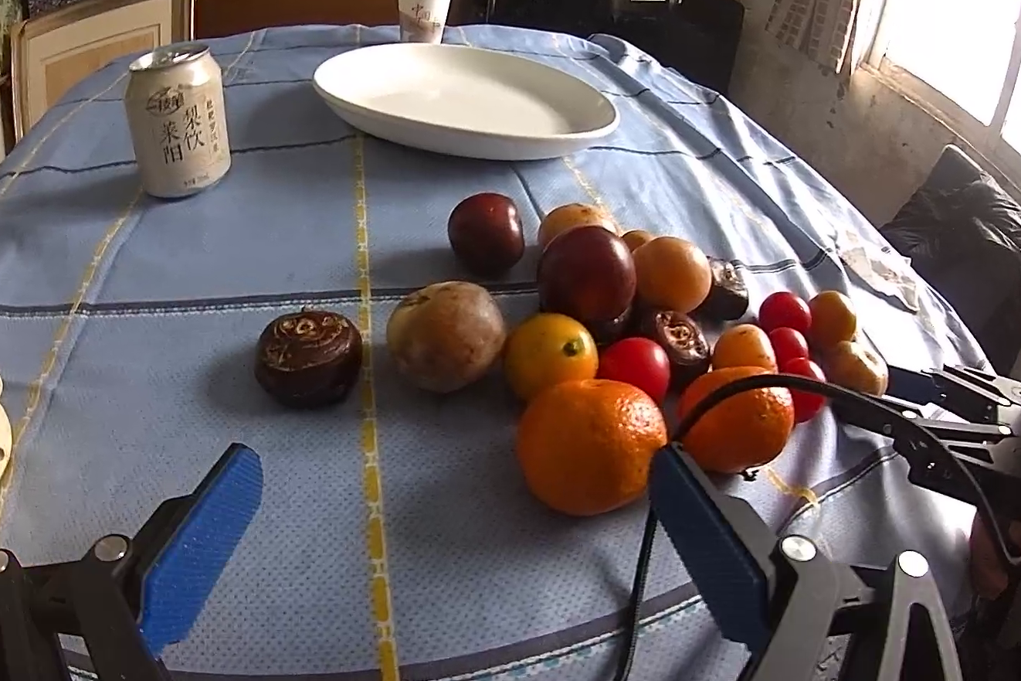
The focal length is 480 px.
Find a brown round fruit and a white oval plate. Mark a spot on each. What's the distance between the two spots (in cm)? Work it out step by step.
Brown round fruit: at (587, 280), depth ≈ 17.6 cm
White oval plate: at (442, 98), depth ≈ 40.7 cm
Offset across the image ≈ 19.8 cm
Depth offset = 40.7 - 17.6 = 23.1 cm
Straight-line distance = sqrt(offset across the image^2 + depth offset^2) = sqrt(19.8^2 + 23.1^2) = 30.4 cm
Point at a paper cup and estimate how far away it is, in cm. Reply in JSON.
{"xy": [424, 8], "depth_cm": 51.2}
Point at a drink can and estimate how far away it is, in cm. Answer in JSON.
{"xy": [175, 102], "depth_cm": 22.0}
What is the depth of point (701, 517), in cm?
7.9
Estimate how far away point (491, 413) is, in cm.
17.7
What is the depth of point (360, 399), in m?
0.177
